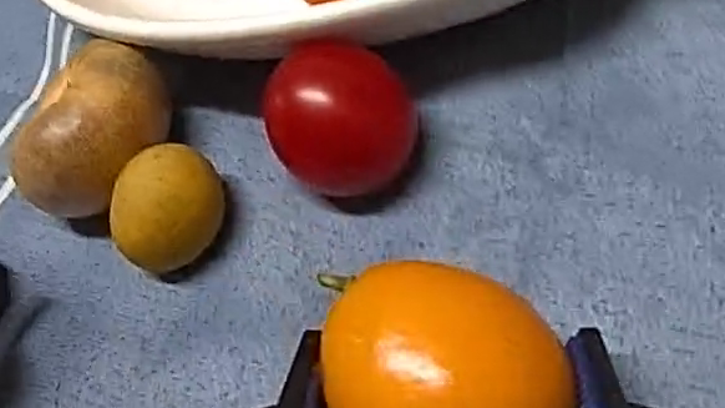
To land on the red fruit at pixel (340, 119), should the small yellow-green fruit at pixel (168, 208) move up or down on screen?
up

With the gripper camera view in mind, would the red fruit at pixel (340, 119) be wider than 6 cm? Write 1 for yes and 0 for no.
0

depth check: moving the small orange fruit at pixel (449, 387) to the red fruit at pixel (340, 119), does it go closer to the camera or farther from it?
farther

